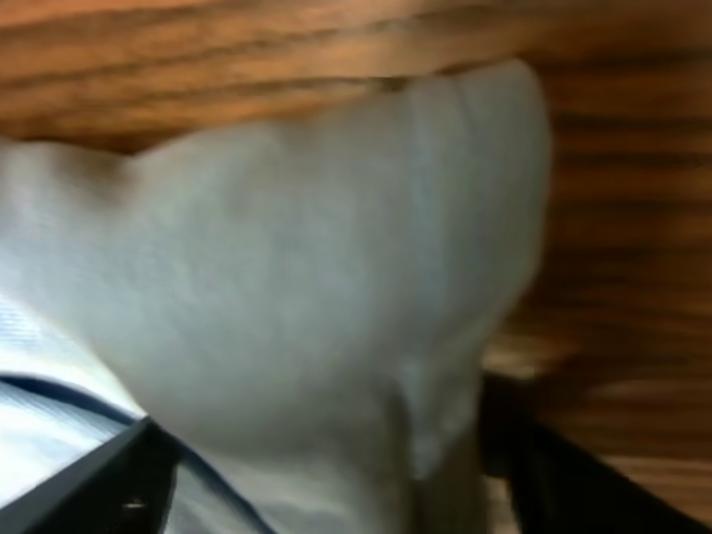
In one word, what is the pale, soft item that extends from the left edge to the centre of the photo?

Cloth

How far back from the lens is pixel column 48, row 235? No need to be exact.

around 8 cm

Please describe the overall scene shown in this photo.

A pale greyish-white piece of fabric with a dark stripe at the lower left lies on a brown surface with a wood-grain pattern. Dark gripper fingers are visible at the lower left and lower right. The view is close and rather blurry.

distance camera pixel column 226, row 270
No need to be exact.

around 8 cm

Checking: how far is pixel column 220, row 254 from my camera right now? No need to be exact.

around 8 cm

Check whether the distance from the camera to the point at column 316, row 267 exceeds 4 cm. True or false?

true

